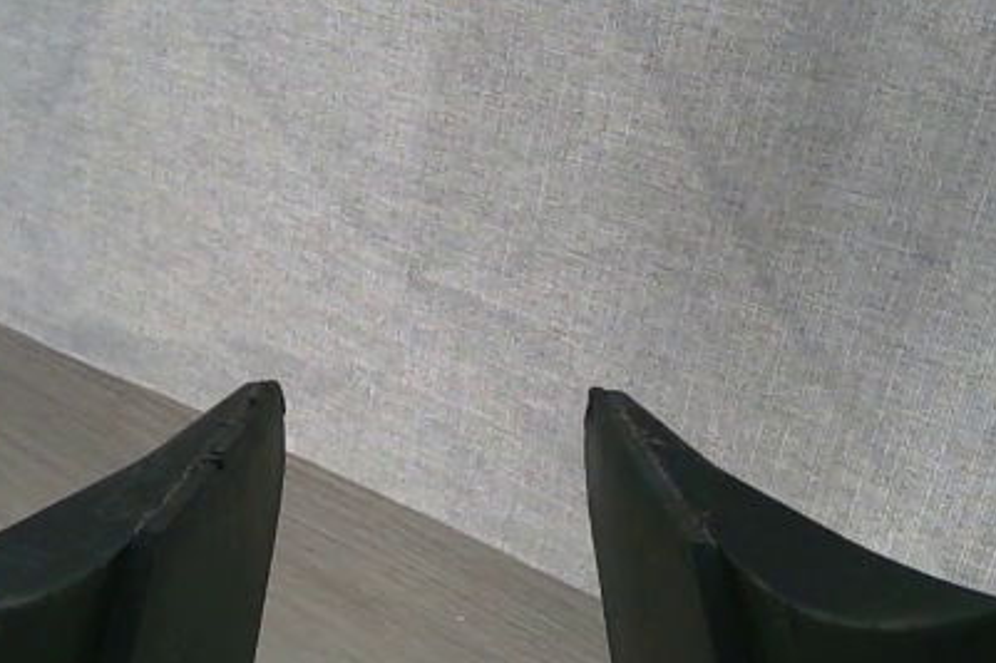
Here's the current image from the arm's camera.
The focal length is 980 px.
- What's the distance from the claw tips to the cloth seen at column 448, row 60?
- 145 mm
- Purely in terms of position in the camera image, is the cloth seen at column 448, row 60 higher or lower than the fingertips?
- higher
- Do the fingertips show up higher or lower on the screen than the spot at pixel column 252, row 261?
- lower
